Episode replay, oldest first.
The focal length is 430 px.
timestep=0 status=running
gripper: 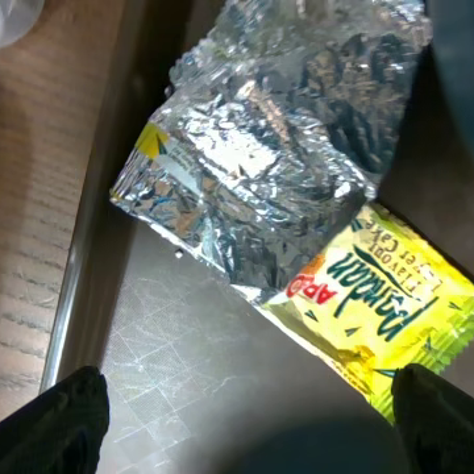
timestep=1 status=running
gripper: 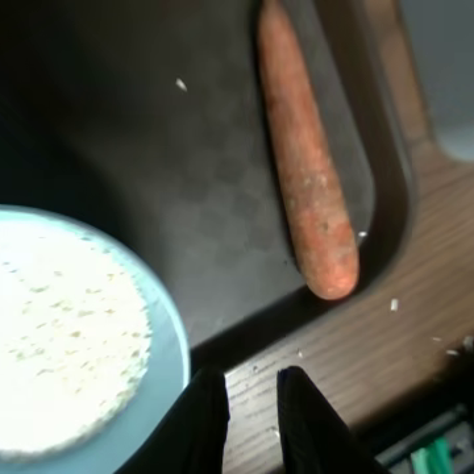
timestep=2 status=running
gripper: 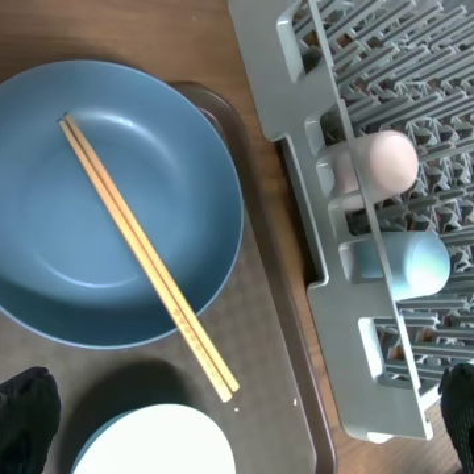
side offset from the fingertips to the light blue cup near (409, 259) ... Right by 6 inches
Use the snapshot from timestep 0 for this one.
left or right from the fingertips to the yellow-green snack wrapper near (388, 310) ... Right
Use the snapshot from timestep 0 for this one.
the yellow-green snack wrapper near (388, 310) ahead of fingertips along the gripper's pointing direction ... 2 inches
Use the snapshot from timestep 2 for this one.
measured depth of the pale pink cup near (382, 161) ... 14 inches
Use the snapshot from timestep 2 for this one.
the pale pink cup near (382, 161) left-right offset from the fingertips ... Right by 5 inches
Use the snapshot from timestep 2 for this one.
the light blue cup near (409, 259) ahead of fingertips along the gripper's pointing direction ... 10 inches
